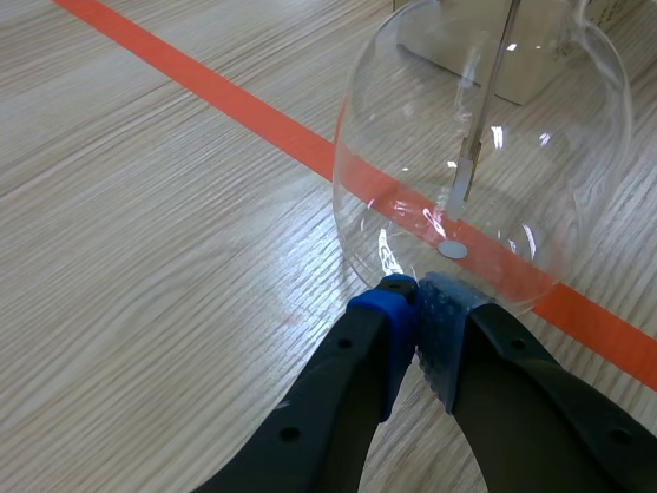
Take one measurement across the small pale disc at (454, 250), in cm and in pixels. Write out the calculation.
Physical size ≈ 1.4 cm
Opposite edges: (438, 245), (466, 254)
Size in the image = √((466 − 438)² + (254 − 245)²) = 29 px
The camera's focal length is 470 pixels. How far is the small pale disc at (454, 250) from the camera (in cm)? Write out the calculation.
Distance = focal length × physical size / size in the image = 470 × 1.4 / 29 = 22.7 cm
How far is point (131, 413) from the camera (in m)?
0.153
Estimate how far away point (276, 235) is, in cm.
19.5
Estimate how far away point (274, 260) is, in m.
0.188
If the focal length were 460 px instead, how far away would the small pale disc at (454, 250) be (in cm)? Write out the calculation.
Distance = focal length × physical size / size in the image = 460 × 1.4 / 29 = 22.2 cm
